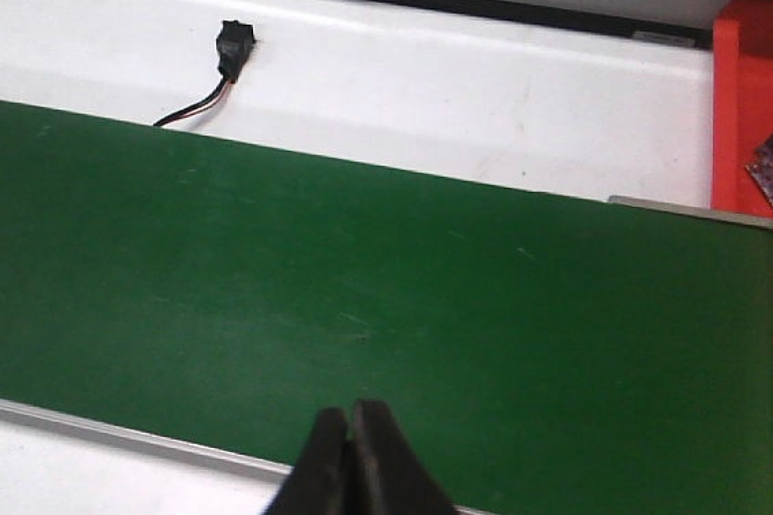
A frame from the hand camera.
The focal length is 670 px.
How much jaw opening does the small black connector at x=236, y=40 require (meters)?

0.022 meters

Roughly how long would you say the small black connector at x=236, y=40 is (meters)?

0.037 meters

